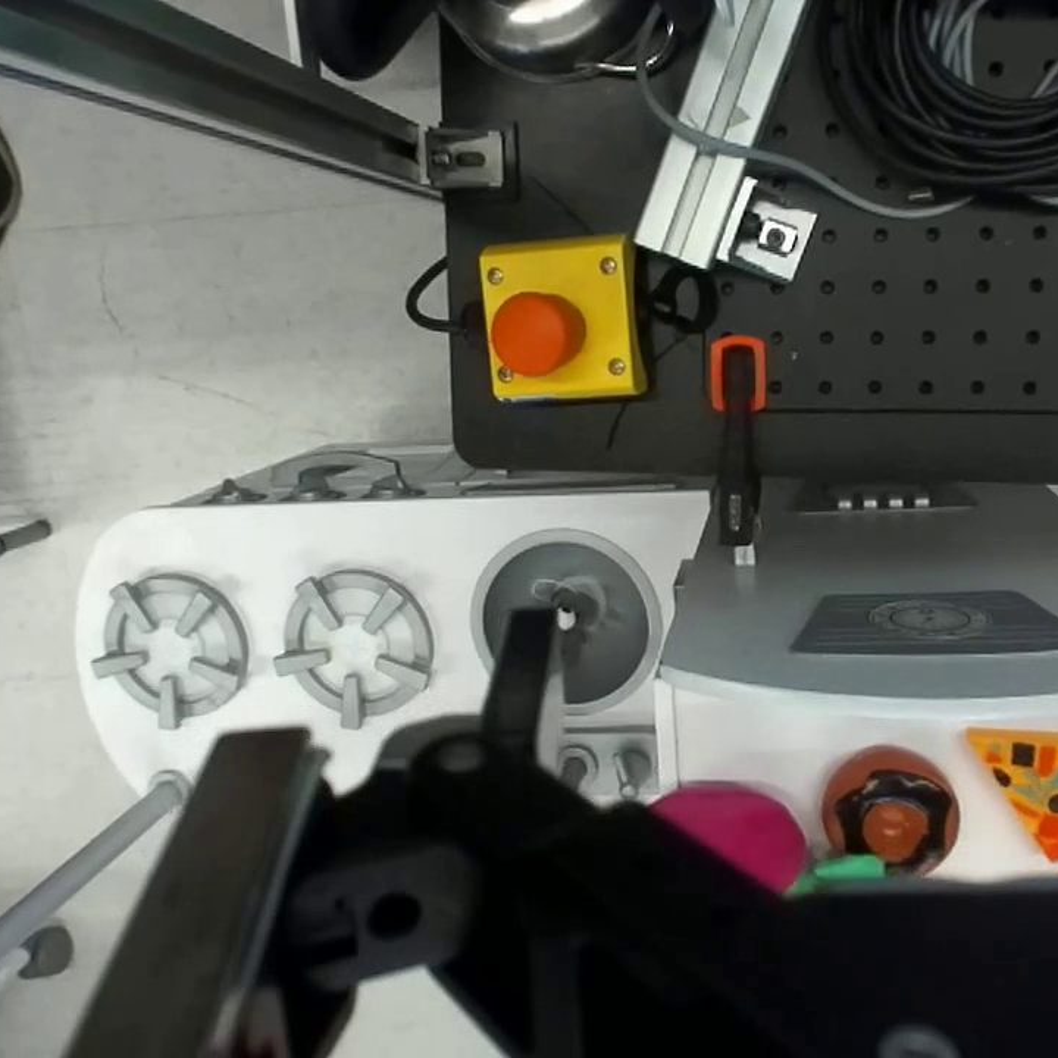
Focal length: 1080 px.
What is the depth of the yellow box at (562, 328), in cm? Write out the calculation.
True size ≈ 7.7 cm
Opposite edges: (554, 239), (569, 400)
Size in pixels = sqrt((569 - 554)^2 + (400 - 239)^2) = 162 px
Depth = focal length * true size / size in pixels = 1080 * 7.7 / 162 = 51.3 cm
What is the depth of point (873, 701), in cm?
44.2
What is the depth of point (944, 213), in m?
0.53
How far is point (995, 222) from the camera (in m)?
0.53
